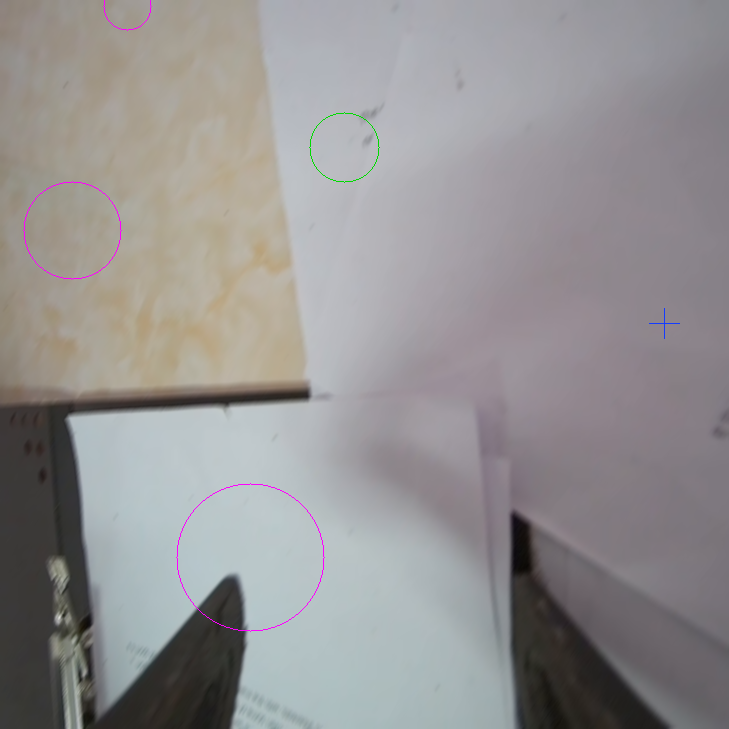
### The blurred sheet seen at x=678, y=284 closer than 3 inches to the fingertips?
no

